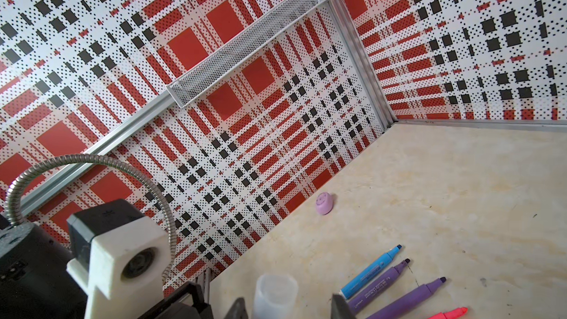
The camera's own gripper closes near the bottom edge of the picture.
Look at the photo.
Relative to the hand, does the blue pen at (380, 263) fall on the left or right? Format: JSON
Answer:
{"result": "right"}
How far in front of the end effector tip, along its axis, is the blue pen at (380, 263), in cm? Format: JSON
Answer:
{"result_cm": 21}
